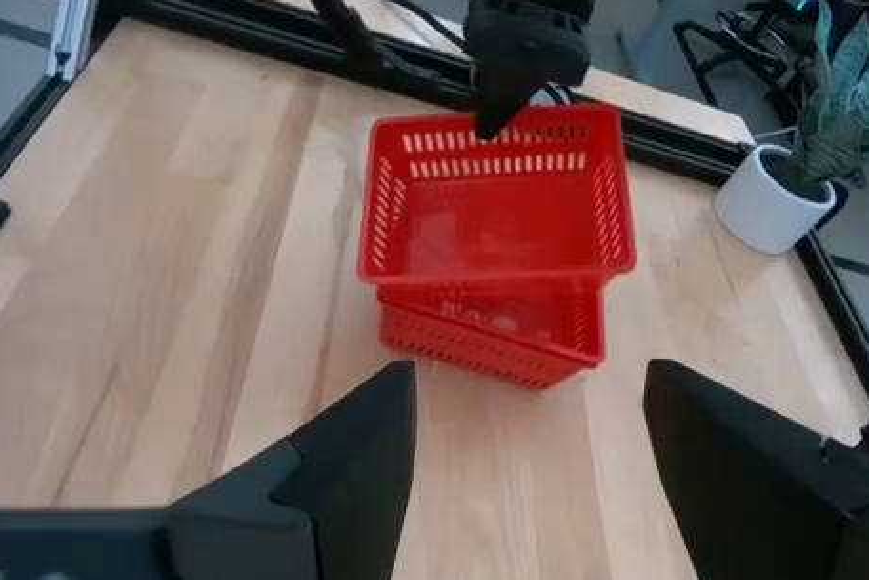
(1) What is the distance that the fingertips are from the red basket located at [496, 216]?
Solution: The fingertips are 323 millimeters from the red basket located at [496, 216].
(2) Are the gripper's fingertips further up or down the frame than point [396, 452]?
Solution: In the frame, the gripper's fingertips appear further up.
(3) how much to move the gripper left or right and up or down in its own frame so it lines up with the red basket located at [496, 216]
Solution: Aligning the claw with the red basket located at [496, 216] in gripper coordinates takes 7 millimeters right and 53 millimeters down.
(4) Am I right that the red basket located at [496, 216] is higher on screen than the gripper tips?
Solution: Yes.
